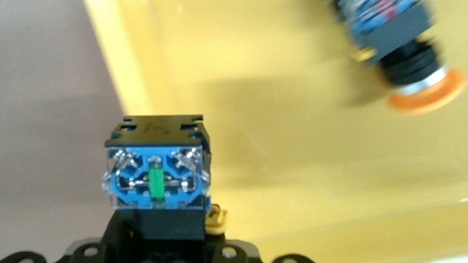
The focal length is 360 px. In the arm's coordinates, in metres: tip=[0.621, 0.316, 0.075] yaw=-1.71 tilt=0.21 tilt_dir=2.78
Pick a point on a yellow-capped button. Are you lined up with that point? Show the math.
Yellow-capped button: pixel (158, 181)
Where the gripper would land: (170, 224)
Error right in the picture ≈ -0.001 m
Error up in the picture ≈ 0.042 m
Picture right, in the arm's axes = (cos(yaw), sin(yaw)) = (cos(-1.71), sin(-1.71)) = (-0.139, -0.990)
Picture up, in the arm's axes = (-sin(yaw), cos(yaw)) = (0.990, -0.139)
Move = error right × picture right + error up × picture up = -0.001 × (-0.139, -0.990) + 0.042 × (0.990, -0.139) = (0.042, -0.005) m
New position = tip + move = (0.621, 0.316) + (0.042, -0.005) = (0.663, 0.311) m
Length of the move = √(0.042² + (-0.005)²) = 0.042 m
Lined up (within 0.02 m)? 0.042 ≥ 0.02, so no
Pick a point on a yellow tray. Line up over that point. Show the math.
Yellow tray: pixel (266, 139)
Where the gripper would land: (170, 224)
Error right in the picture ≈ 0.056 m
Error up in the picture ≈ 0.007 m
Picture right, in the arm's axes = (cos(yaw), sin(yaw)) = (cos(-1.71), sin(-1.71)) = (-0.139, -0.990)
Picture up, in the arm's axes = (-sin(yaw), cos(yaw)) = (0.990, -0.139)
Move = error right × picture right + error up × picture up = 0.056 × (-0.139, -0.990) + 0.007 × (0.990, -0.139) = (-0.001, -0.056) m
New position = tip + move = (0.621, 0.316) + (-0.001, -0.056) = (0.620, 0.260) m
Length of the move = √((-0.001)² + (-0.056)²) = 0.056 m
Lined up already (within 0.02 m)? 0.056 ≥ 0.02, so no
